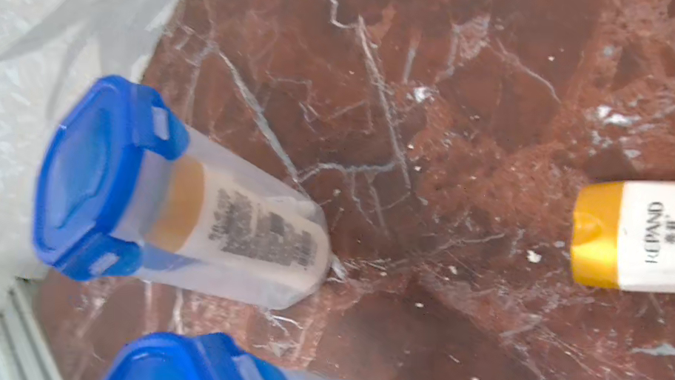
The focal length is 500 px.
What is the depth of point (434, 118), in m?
0.300
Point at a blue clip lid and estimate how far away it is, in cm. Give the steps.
Location: (120, 124)
Opposite edges: (67, 275), (141, 86)
Span in the image = sqrt((141 - 67)^2 + (275 - 86)^2) = 203 px
Physical span: about 8.3 cm
Depth = focal length * physical span / span in the image = 500 * 8.3 / 203 = 20.4 cm
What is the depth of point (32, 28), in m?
0.528
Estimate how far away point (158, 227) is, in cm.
22.2
